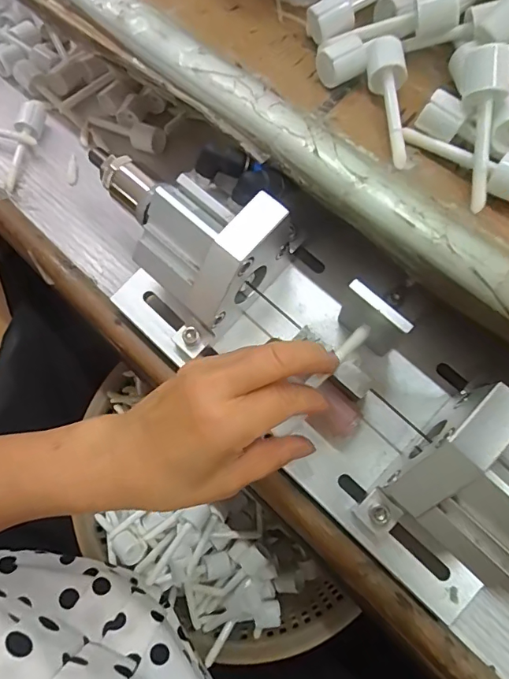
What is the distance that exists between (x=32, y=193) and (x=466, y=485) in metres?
0.364

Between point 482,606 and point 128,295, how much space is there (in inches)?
11.38

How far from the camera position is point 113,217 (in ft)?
1.166

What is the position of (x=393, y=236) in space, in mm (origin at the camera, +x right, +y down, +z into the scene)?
(69, -51, 228)

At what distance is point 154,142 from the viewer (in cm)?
37.2

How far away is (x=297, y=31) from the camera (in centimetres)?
28.4

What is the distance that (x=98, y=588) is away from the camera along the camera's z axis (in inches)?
11.03

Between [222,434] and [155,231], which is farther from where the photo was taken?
[155,231]

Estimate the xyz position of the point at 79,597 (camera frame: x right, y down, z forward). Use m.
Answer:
(-0.104, 0.153, 0.272)

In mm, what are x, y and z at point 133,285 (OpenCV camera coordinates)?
(-81, -36, 306)

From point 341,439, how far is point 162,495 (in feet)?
0.370

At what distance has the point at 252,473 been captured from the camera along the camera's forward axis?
0.231m

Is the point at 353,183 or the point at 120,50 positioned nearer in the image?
the point at 353,183

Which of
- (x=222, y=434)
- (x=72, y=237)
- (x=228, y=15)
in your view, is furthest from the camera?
(x=72, y=237)

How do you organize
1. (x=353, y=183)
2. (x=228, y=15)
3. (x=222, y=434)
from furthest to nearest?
(x=228, y=15) → (x=353, y=183) → (x=222, y=434)

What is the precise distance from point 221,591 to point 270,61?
414 mm

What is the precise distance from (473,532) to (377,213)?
16.1cm

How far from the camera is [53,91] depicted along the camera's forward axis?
1.335 feet

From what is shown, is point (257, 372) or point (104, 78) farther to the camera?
point (104, 78)

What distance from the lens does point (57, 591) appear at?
270 millimetres

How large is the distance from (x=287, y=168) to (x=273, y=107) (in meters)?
0.032

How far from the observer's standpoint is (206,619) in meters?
0.408

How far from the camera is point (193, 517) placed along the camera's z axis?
0.397m
